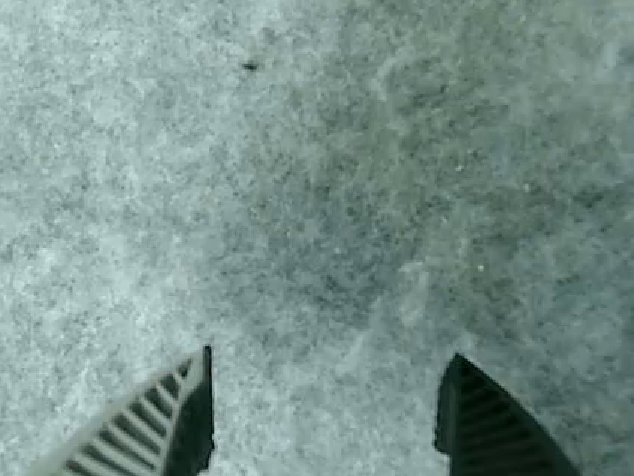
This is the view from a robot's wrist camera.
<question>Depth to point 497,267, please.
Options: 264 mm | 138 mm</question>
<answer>138 mm</answer>
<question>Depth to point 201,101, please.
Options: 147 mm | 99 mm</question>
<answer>147 mm</answer>
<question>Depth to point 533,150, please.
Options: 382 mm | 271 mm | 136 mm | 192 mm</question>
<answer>136 mm</answer>
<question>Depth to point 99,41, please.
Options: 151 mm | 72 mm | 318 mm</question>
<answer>151 mm</answer>
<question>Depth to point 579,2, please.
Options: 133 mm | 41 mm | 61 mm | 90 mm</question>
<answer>133 mm</answer>
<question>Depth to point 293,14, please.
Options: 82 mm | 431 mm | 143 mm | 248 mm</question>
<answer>143 mm</answer>
